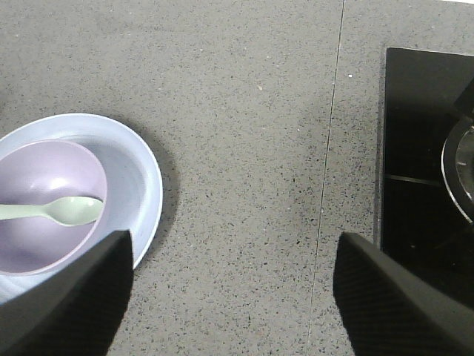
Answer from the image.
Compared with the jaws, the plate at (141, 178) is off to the left.
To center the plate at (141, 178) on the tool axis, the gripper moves 10cm left and 8cm down.
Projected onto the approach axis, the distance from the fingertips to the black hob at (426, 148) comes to 29cm.
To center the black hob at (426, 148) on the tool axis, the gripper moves 21cm right and 6cm down.
